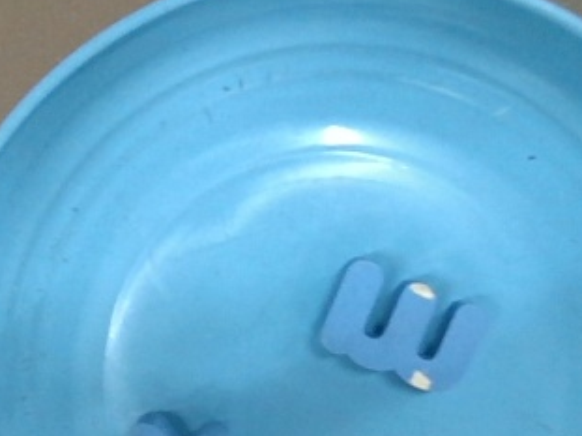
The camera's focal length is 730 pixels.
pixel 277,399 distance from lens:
0.18 m
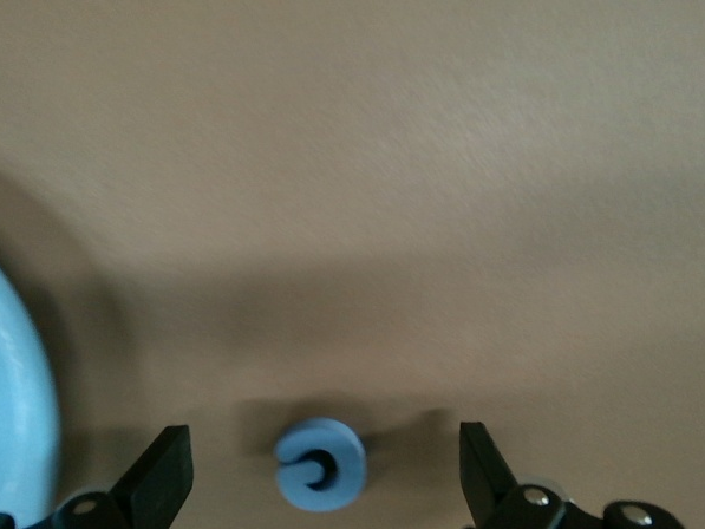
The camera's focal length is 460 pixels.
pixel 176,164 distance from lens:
0.16 m
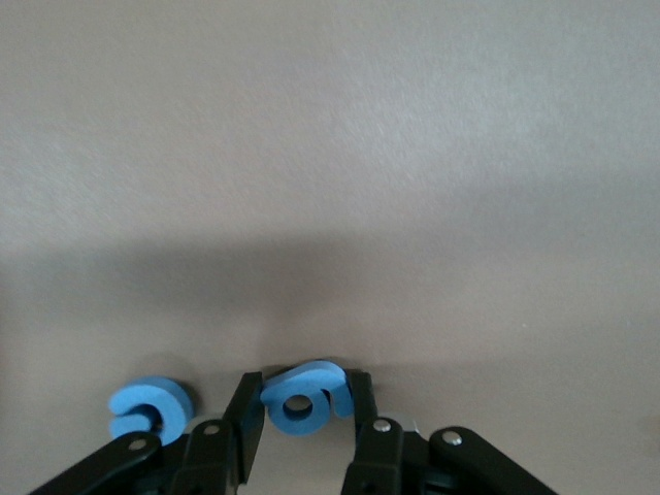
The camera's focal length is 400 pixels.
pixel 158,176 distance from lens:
0.15 m
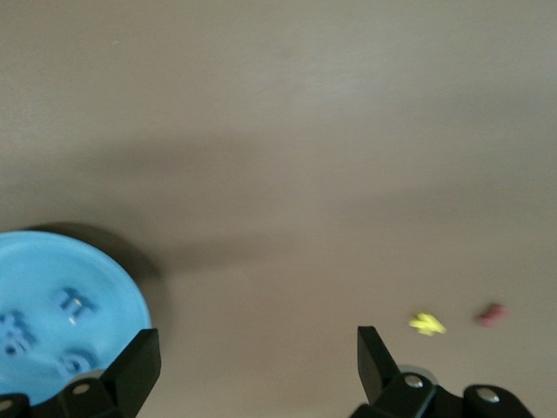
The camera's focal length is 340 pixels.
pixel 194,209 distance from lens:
0.33 m
